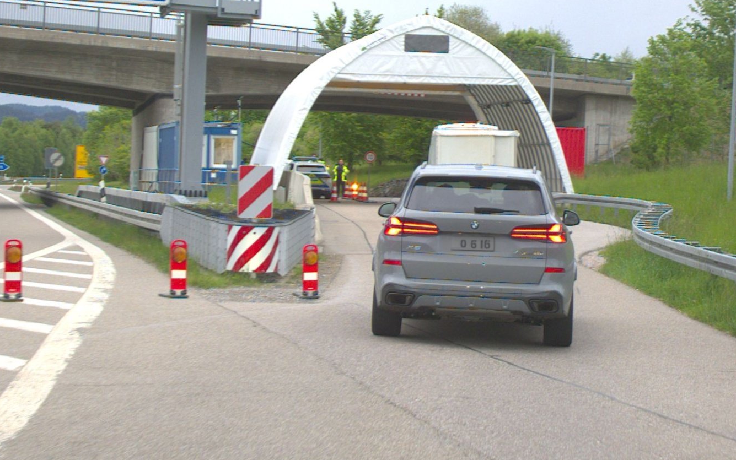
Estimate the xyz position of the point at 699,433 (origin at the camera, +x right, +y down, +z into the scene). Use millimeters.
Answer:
(2170, 1326, 12420)

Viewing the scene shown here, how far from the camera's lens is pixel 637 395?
14772mm

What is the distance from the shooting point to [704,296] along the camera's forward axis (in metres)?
26.0

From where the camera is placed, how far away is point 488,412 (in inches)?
498

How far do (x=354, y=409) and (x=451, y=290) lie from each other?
4974mm

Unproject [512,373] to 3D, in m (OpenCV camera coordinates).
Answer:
(1.21, 1.19, 15.90)

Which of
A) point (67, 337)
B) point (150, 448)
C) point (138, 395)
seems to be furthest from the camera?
point (67, 337)

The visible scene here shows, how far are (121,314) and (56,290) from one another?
4417mm

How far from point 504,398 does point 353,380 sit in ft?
4.31

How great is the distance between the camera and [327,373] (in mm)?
14804

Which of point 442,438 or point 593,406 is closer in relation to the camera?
point 442,438

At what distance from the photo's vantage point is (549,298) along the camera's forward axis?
17332 mm

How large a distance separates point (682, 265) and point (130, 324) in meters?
12.5

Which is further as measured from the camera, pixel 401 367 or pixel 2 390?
pixel 401 367

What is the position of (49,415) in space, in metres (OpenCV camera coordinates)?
(-2.01, 1.16, 11.93)

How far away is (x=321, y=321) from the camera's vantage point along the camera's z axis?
2039 centimetres

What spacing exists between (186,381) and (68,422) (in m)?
2.34

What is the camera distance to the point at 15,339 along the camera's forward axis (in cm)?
1714

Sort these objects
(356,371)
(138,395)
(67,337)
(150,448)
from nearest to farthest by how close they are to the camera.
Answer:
1. (150,448)
2. (138,395)
3. (356,371)
4. (67,337)

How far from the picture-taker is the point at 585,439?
1163 centimetres

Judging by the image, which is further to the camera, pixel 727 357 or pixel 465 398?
pixel 727 357

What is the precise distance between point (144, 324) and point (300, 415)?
707cm

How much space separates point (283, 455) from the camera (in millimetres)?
10279
